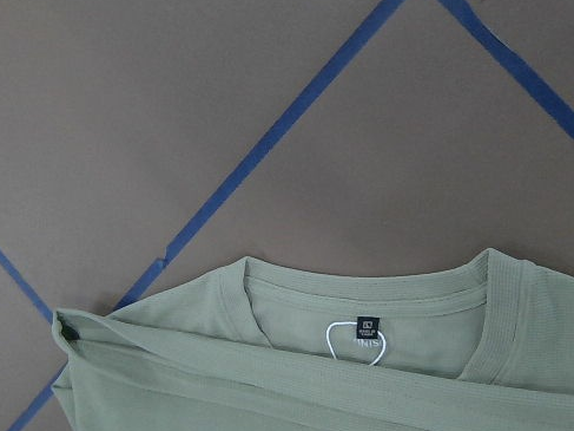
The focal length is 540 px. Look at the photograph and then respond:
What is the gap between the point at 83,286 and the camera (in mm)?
445

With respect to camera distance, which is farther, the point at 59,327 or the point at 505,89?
the point at 59,327

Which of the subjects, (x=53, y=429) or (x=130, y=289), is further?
(x=53, y=429)

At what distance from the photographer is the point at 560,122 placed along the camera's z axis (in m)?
0.29

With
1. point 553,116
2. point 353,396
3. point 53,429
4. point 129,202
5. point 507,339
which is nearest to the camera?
point 553,116

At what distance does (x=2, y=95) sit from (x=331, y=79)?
279 millimetres

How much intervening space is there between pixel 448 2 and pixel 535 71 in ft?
0.20

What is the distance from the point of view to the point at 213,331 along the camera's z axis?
1.323 feet

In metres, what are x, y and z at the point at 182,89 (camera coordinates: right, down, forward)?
(-0.072, -0.087, 0.381)

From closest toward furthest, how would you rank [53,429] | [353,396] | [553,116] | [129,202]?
[553,116]
[353,396]
[129,202]
[53,429]

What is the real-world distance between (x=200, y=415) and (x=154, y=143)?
209 millimetres

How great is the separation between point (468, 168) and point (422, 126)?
3.6 cm

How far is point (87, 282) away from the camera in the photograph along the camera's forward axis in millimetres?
442

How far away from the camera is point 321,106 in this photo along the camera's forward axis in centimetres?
34.4

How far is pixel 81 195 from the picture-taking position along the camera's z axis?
0.43 m

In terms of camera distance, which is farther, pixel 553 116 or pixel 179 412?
pixel 179 412

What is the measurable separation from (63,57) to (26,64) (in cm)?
3.9

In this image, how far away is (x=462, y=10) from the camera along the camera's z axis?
11.90 inches

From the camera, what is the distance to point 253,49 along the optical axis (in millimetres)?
356

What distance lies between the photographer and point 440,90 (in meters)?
0.31

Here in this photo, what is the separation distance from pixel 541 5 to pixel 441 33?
0.05 meters

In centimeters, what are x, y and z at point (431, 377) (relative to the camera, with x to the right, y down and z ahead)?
(9.2, 10.2, 33.9)

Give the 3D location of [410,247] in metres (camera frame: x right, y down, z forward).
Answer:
(0.077, 0.020, 0.336)
